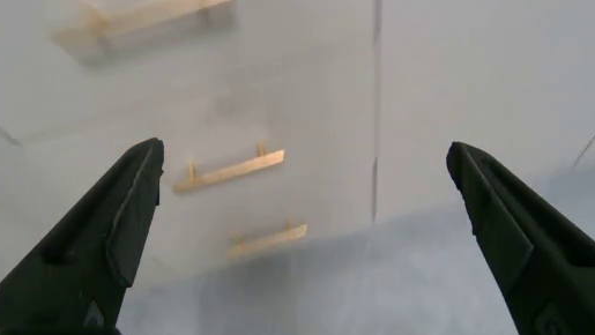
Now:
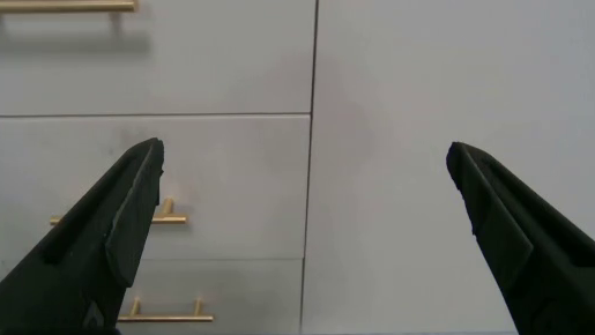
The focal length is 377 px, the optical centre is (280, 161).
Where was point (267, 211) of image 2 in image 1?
[346, 151]
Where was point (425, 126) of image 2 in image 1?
[464, 50]
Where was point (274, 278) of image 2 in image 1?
[353, 203]
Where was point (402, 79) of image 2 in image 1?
[444, 20]
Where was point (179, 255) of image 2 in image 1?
[278, 206]
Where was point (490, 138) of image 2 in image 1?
[514, 44]
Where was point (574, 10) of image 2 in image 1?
out of view
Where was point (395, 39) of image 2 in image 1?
out of view
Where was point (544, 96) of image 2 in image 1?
[555, 0]
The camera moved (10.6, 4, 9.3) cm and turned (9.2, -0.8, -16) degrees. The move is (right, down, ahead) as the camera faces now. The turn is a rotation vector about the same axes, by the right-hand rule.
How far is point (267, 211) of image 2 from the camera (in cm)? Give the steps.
Match in image 1: (346, 151)
Lens distortion: small
Corrected for the turn = (346, 151) rotated by (-9.2, 0.8, 16) degrees = (344, 231)
Parallax in x = 344 - 267 = 77 px
Pixels from centre = 344 - 280 = 64 px
Depth = (focal length · move right - pixels from centre · move ahead) / parallax = (377 · 10.6 - 64 · 9.3) / 77 = (3996.2 - 595.2) / 77 = 3401 / 77 = 44.2 cm
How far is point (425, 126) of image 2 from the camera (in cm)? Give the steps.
Match in image 1: (464, 50)
Lens distortion: small
Corrected for the turn = (464, 50) rotated by (-9.2, 0.8, 16) degrees = (481, 166)
Parallax in x = 481 - 425 = 56 px
Pixels from centre = 481 - 280 = 201 px
Depth = (focal length · move right - pixels from centre · move ahead) / parallax = (377 · 10.6 - 201 · 9.3) / 56 = (3996.2 - 1869.3) / 56 = 2126.9 / 56 = 38.0 cm
